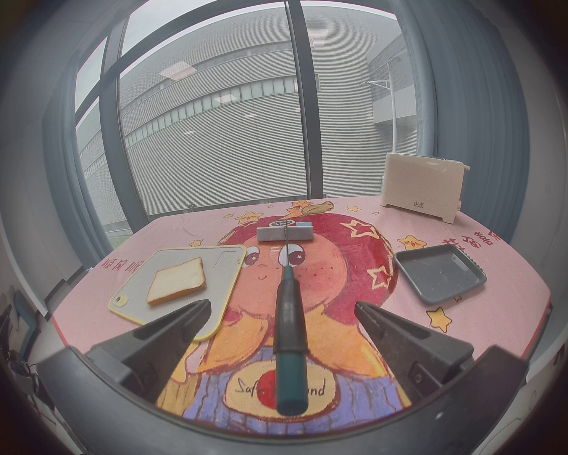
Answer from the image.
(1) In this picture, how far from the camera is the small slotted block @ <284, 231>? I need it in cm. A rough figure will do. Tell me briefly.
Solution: Roughly 31 cm from the viewpoint.
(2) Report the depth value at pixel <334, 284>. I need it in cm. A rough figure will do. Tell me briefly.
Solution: Pixel <334, 284> sits about 20 cm away.
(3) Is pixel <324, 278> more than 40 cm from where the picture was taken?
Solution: Nope
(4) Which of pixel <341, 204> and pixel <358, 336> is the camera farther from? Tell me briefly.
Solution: Pixel <341, 204>, I'd say.
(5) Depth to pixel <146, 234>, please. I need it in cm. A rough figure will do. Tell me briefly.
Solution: Around 44 cm.
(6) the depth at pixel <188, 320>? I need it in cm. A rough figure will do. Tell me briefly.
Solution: Somewhere near 7 cm.
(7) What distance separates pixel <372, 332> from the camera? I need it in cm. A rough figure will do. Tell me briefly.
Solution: About 7 cm from the camera.
